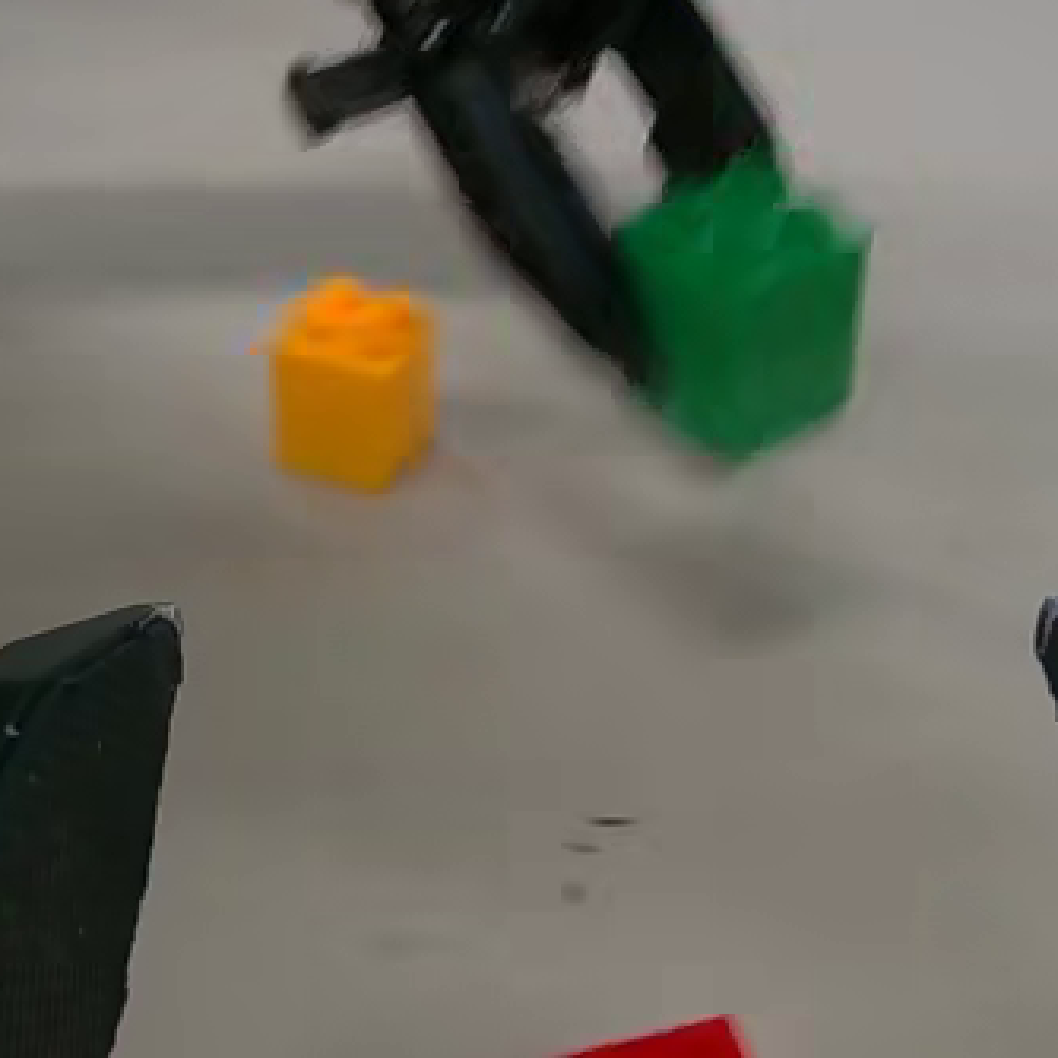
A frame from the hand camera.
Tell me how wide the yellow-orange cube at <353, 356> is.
0.04 m
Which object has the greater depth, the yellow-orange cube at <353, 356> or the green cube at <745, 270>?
the yellow-orange cube
